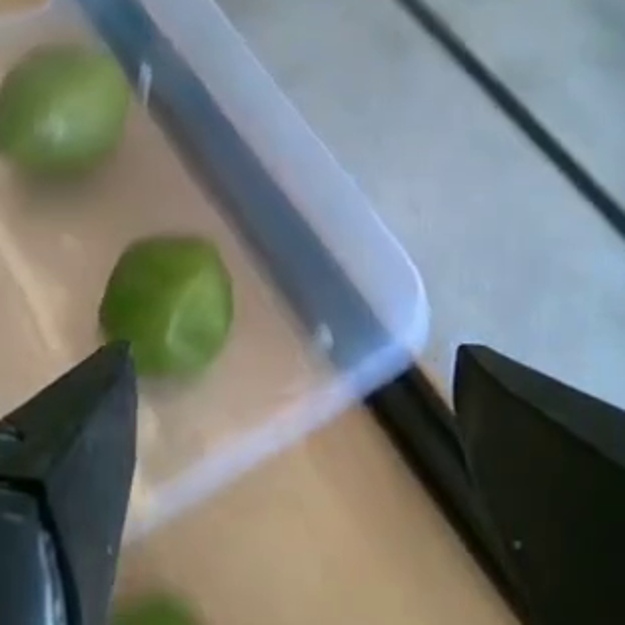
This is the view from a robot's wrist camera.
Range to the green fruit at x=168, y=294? approximately 224 mm
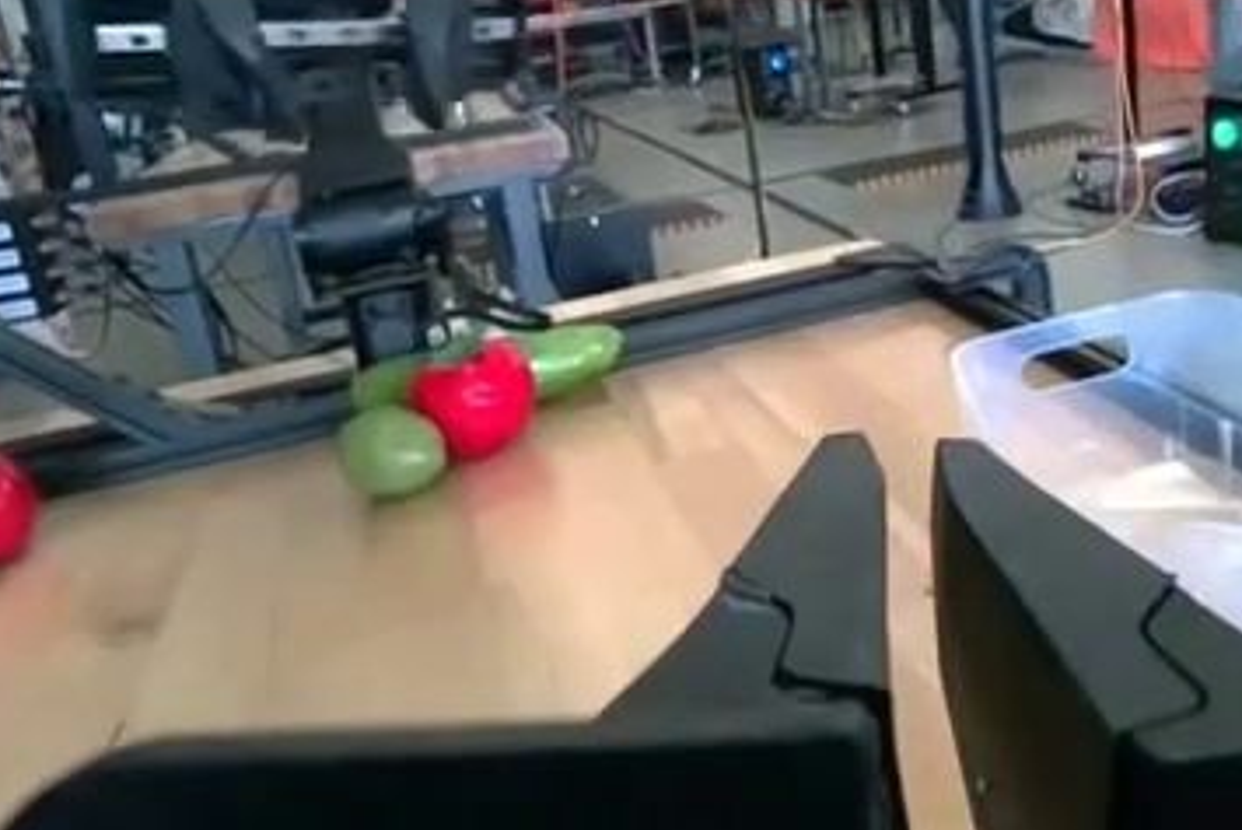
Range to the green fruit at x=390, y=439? approximately 598 mm
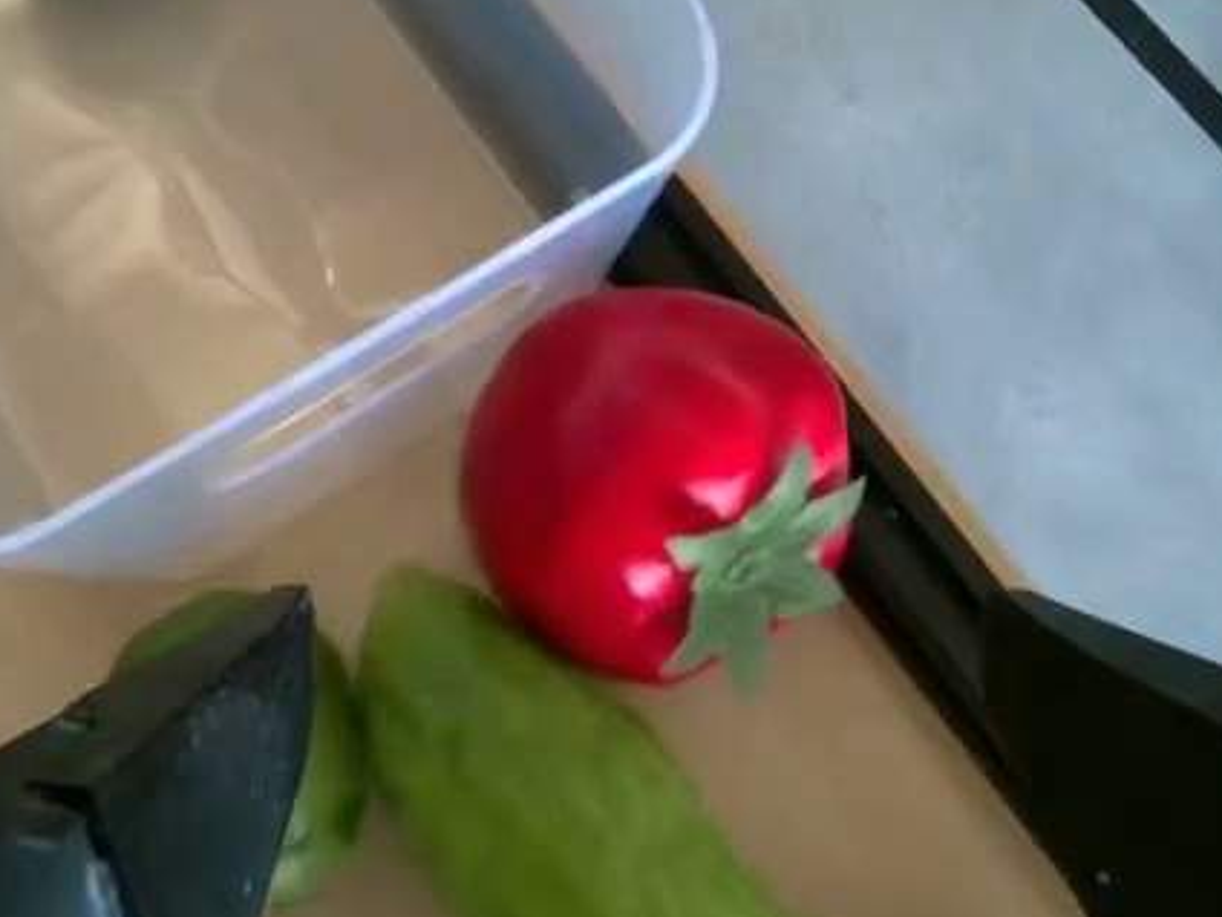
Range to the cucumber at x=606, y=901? approximately 145 mm
